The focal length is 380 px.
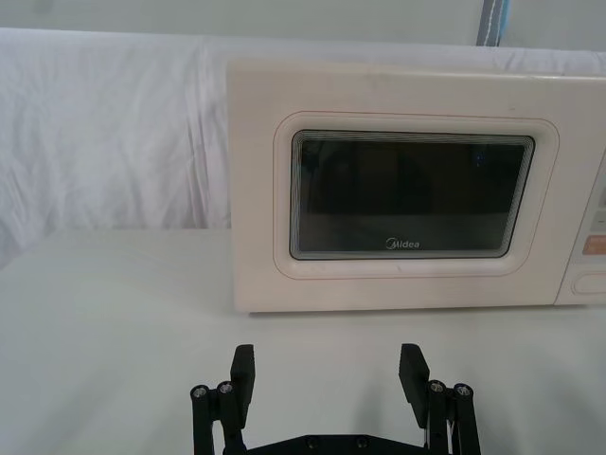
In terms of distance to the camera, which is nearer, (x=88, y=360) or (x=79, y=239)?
(x=88, y=360)

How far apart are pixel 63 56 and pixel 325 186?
1.681ft

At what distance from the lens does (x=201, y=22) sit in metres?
0.793

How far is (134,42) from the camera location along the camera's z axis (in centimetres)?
58.4

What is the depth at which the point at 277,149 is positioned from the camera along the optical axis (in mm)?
318

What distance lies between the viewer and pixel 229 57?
0.606m

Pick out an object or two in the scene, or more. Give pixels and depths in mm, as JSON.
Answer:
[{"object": "door", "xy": [407, 194], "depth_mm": 354}]

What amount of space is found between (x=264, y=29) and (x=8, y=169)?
0.562 metres

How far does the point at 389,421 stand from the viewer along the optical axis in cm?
28.7

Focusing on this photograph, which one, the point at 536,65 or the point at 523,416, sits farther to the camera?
the point at 536,65

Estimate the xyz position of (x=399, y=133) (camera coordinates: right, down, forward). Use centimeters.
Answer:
(8.1, -8.3, 32.7)

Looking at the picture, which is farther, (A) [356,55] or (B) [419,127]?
(A) [356,55]

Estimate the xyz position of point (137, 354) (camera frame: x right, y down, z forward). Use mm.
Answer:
(-158, 118, 350)

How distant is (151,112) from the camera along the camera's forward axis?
61.8 cm

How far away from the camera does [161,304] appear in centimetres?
42.2

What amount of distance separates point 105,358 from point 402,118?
34.3 cm

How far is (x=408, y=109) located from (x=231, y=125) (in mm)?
148

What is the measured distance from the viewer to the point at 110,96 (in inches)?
23.72
